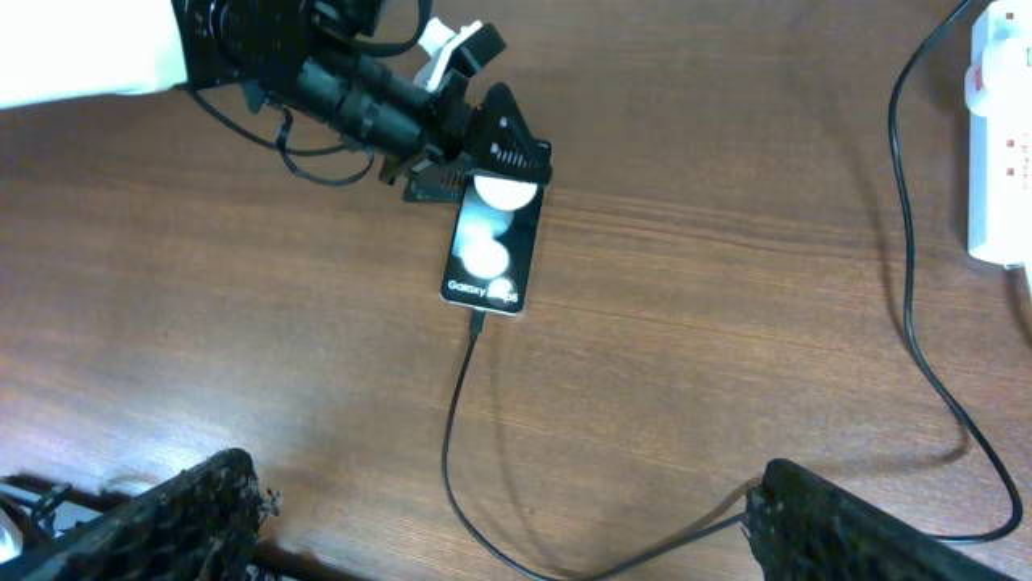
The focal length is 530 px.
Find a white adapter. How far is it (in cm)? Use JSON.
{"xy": [997, 81], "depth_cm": 36.4}
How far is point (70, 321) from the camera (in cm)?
56.8
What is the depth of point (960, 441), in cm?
35.5
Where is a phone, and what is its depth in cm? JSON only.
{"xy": [486, 281], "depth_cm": 46.4}
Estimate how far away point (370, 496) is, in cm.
43.6
